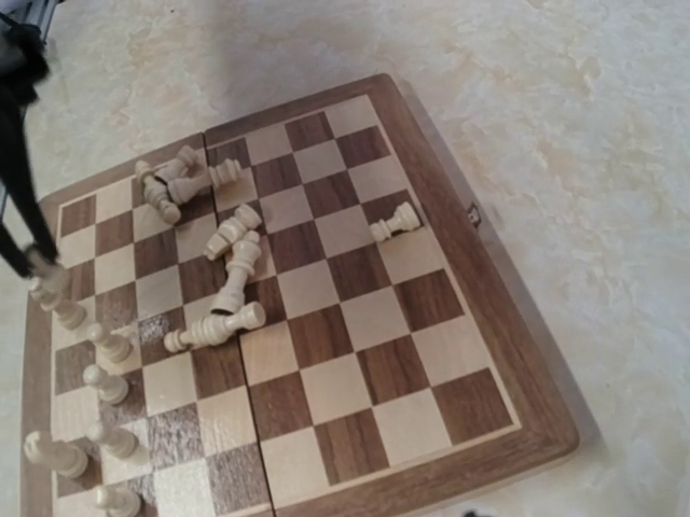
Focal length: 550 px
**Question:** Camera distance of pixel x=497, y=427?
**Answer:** 24 centimeters

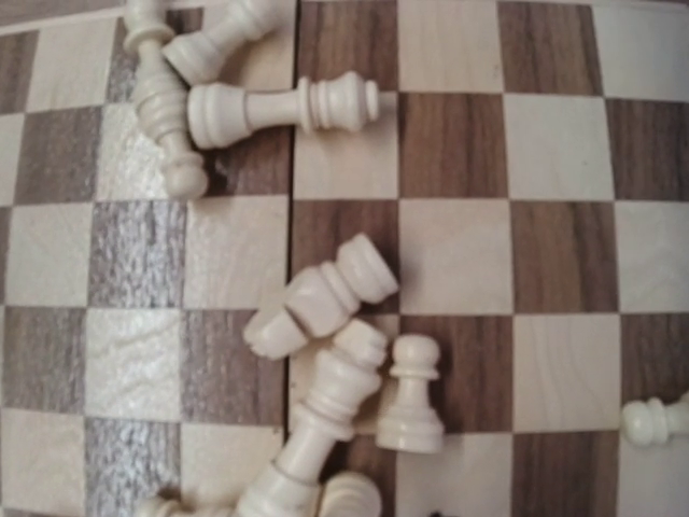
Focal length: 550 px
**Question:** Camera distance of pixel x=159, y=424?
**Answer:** 14 centimeters

